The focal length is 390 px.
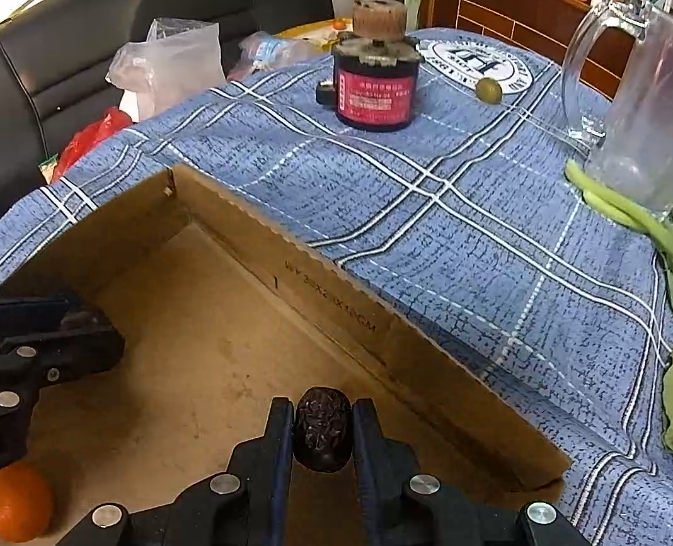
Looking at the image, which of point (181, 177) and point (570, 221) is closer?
point (181, 177)

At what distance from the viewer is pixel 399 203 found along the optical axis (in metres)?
0.206

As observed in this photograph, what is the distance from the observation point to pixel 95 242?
0.155 m

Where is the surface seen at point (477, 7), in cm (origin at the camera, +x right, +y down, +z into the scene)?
(35.8, -67.3, 75.9)

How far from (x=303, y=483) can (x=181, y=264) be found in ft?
0.379

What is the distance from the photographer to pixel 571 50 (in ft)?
0.601

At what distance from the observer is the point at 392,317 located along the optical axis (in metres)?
0.117

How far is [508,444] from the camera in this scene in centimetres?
10.0

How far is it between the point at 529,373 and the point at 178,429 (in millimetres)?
133

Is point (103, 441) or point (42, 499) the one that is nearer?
point (42, 499)

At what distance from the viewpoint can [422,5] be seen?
0.921 metres

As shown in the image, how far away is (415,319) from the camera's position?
0.142m

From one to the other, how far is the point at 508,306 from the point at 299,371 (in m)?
0.099

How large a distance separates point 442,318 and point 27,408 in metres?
0.141

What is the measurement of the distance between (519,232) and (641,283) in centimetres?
8.5

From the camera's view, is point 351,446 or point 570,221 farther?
point 570,221

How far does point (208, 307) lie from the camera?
0.161 metres

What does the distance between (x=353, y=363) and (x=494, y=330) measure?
5.6 centimetres

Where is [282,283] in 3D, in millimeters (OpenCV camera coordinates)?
(-21, 4, 153)

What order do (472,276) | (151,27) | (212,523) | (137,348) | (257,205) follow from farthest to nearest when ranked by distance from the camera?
(151,27), (257,205), (472,276), (137,348), (212,523)

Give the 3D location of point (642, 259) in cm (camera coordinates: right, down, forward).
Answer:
(19.1, -1.4, 18.6)

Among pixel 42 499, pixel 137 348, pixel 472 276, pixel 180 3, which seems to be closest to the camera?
pixel 42 499

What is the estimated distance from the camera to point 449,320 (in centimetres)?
14.0
